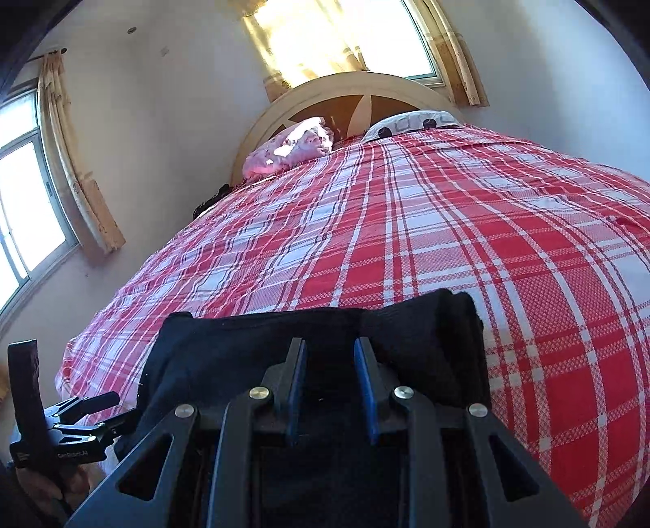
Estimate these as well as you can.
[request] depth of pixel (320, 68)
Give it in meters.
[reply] around 1.305 m
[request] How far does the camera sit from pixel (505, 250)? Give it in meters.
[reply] around 0.154 m
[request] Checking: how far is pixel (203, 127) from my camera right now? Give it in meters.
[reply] around 1.634 m
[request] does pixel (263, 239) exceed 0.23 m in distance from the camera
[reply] yes
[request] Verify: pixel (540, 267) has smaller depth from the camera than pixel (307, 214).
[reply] yes
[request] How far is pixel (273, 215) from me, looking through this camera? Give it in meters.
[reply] around 0.540 m
